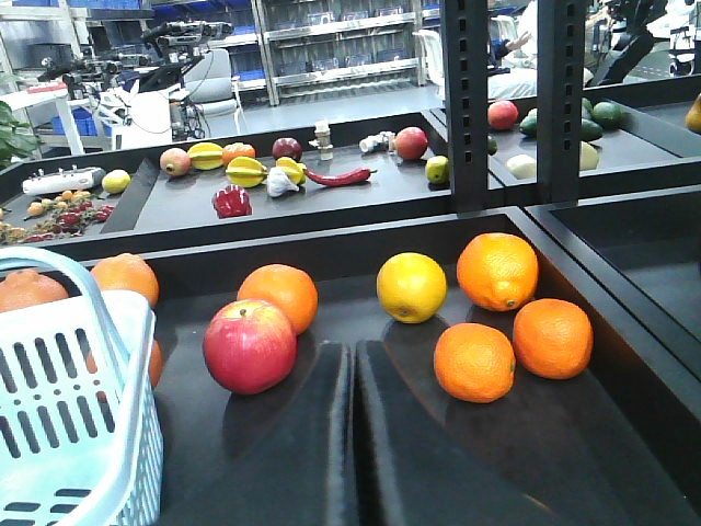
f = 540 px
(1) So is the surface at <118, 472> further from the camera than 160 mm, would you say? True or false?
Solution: true
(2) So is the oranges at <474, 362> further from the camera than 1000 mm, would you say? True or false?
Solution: false
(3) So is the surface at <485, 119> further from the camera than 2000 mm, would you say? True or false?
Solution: false
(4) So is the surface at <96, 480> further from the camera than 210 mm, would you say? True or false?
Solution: true
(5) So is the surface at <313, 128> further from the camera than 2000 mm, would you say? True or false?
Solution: false
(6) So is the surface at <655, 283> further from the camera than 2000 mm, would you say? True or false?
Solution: false
